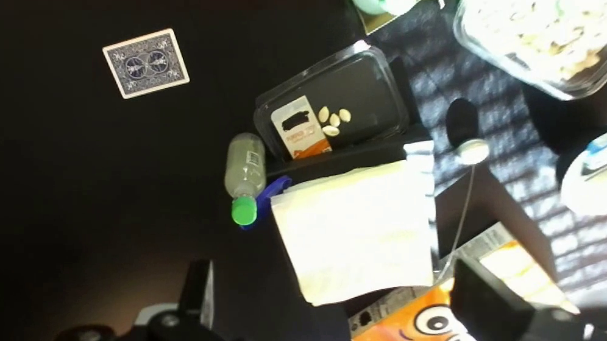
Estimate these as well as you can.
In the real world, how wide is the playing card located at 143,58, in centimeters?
8.7
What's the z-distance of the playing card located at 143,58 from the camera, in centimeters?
53.6
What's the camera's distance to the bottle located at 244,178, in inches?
19.0
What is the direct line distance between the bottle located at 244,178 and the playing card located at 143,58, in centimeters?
19.9
